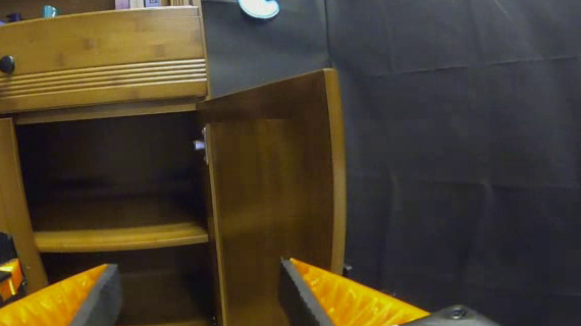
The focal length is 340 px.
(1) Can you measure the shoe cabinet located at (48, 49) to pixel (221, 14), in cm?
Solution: 74.9 cm
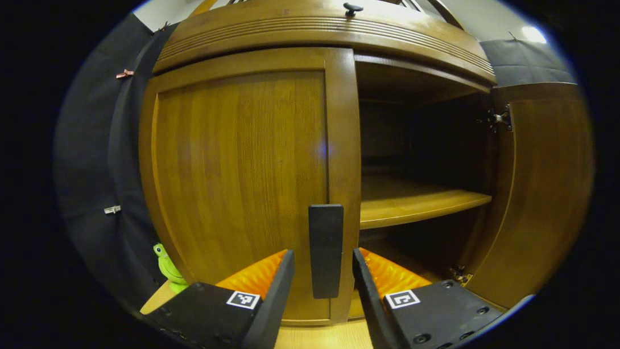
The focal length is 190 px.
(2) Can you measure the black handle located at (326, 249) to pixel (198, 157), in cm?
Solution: 17.0 cm
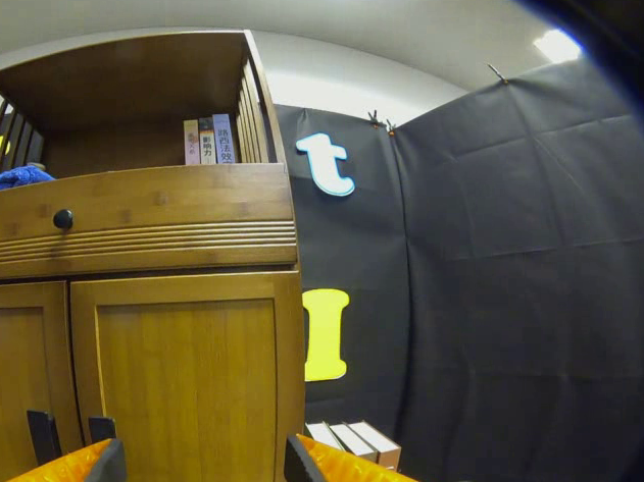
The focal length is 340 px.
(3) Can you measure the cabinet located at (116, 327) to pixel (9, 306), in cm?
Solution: 15.4 cm
